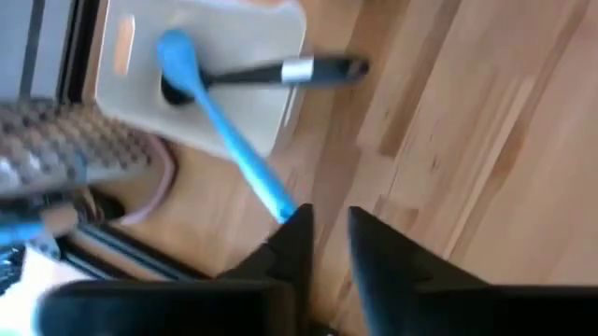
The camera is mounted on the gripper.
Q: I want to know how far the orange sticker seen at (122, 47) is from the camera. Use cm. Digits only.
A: 30.7
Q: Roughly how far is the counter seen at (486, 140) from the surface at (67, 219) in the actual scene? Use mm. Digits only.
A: 406
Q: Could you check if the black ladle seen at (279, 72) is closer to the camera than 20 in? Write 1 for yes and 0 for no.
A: 1
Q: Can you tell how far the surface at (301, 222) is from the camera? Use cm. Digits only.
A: 9.1
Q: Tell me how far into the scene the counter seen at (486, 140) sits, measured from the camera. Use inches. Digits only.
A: 11.5
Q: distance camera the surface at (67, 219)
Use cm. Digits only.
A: 28.1
